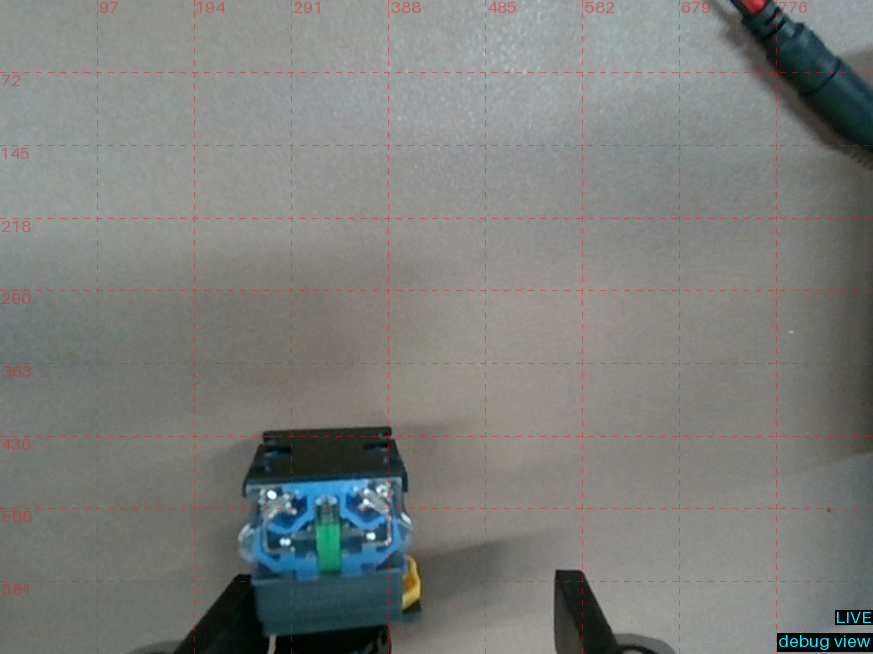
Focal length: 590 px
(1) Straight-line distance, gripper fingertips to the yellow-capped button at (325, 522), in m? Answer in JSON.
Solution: {"result_m": 0.050}
